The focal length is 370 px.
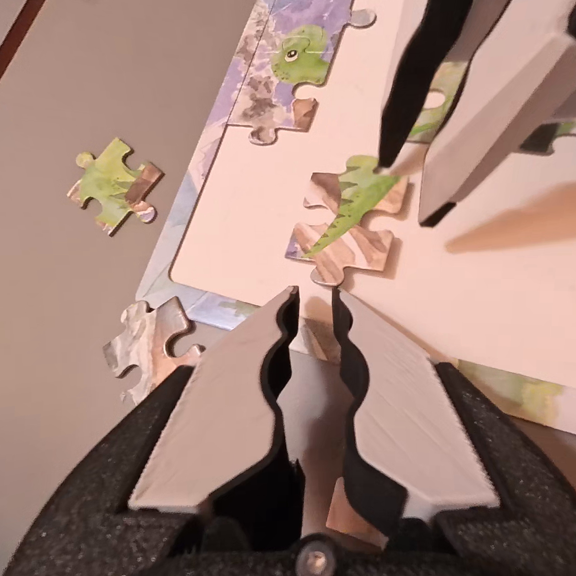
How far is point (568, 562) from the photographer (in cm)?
4.7

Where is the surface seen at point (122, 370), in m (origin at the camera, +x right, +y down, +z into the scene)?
(-0.079, 0.042, 0.182)

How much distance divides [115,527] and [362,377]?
0.063m

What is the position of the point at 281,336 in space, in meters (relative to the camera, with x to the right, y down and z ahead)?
(-0.001, 0.015, 0.103)

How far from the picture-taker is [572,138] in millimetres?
146

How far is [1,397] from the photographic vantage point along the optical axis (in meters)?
0.204

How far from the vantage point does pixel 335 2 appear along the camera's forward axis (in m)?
0.214

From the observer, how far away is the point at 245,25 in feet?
0.765

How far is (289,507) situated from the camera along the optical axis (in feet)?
0.441

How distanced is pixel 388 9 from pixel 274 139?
9.0cm

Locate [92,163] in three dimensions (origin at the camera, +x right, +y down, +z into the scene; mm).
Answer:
(-113, -70, 238)

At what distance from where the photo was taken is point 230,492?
0.062m

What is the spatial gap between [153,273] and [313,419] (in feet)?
0.368

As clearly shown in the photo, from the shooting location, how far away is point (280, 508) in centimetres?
13.5

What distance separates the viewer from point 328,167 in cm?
18.2
